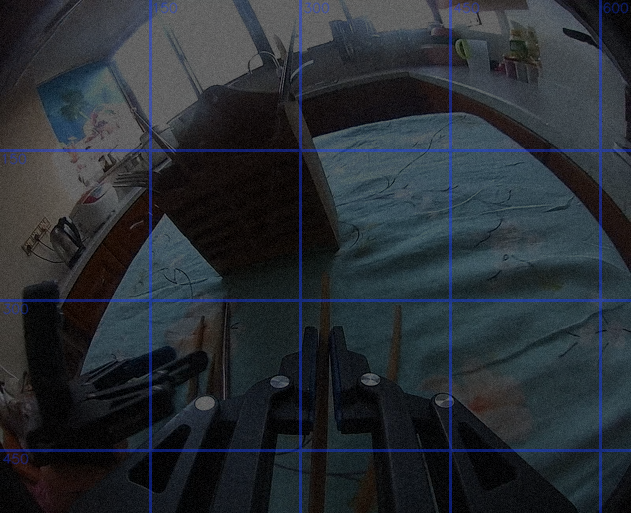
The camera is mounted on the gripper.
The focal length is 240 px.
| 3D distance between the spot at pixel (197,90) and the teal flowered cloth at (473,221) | 223.3 centimetres. |
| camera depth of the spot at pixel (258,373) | 16.8 centimetres. |
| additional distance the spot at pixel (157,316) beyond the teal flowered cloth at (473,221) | 7.1 centimetres. |
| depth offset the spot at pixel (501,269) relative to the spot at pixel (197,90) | -126.5 centimetres. |
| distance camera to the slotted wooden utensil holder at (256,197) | 18.9 centimetres. |
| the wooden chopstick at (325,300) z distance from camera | 14.5 centimetres. |
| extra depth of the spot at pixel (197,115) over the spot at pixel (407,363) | 4.2 centimetres. |
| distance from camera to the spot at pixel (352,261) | 21.1 centimetres. |
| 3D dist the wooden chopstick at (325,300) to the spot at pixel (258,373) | 8.1 centimetres. |
